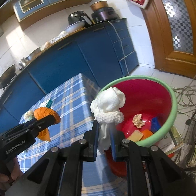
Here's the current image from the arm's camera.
Is the spot at [147, 42] more distant from the camera than 50 cm? Write 1 for yes and 0 for no.
Answer: 1
Give the depth of the spot at [42, 62] relative to the camera. (in centimeters)
Answer: 59.0 cm.
What's the difference between how far the spot at [35, 67] is and how far the knotted white gauze cloth at pixel [109, 102] is from the camera (centimeters)?
Answer: 46.0 cm.
Please give distance of the crumpled beige wad at pixel [138, 121] from the knotted white gauze cloth at pixel [109, 102]. (in centimeters)
Answer: 34.7 cm.
From the camera's point of view, is the crumpled beige wad at pixel [138, 121] more than 30 cm away? Write 1 for yes and 0 for no.
Answer: 1
i need the depth for the spot at [76, 115]
(in centimeters)
Answer: 24.5 cm.
